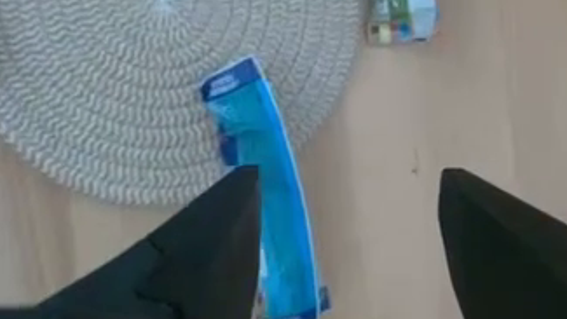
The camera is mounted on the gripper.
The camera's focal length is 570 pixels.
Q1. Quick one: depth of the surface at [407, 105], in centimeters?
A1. 29.1 centimeters

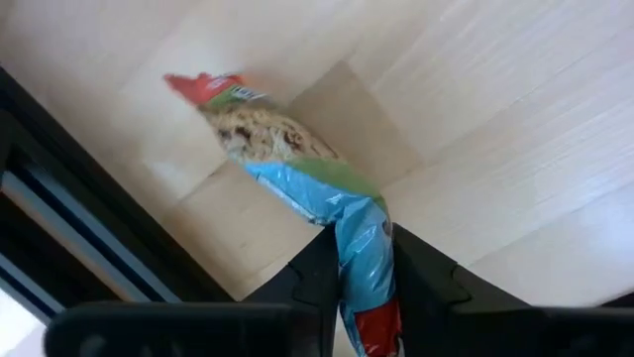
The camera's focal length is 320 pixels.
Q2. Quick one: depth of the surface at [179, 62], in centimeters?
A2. 12.4 centimeters

